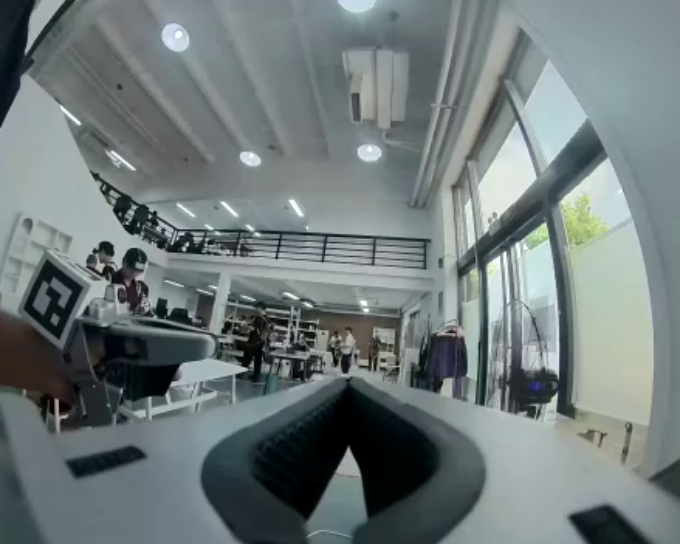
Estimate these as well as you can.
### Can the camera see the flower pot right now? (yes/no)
No.

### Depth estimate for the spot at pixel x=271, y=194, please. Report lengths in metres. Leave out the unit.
5.50

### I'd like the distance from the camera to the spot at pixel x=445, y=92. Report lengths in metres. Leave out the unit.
2.75

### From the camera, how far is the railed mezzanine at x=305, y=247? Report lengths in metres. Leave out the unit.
5.66

